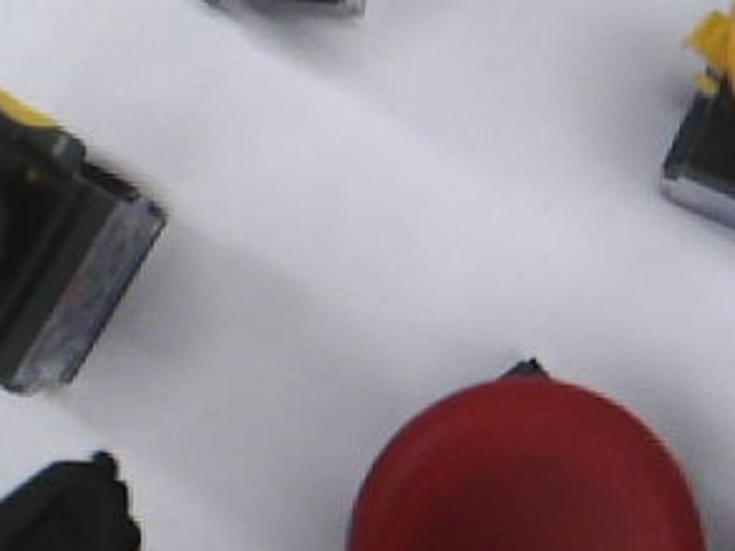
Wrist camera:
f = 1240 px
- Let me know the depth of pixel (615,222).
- Approximately 0.207 m.
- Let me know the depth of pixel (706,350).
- Approximately 0.202 m.
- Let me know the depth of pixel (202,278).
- Approximately 0.215 m.
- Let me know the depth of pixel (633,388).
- Approximately 0.203 m.
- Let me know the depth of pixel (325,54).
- Approximately 0.216 m.
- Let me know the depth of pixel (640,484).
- Approximately 0.130 m.
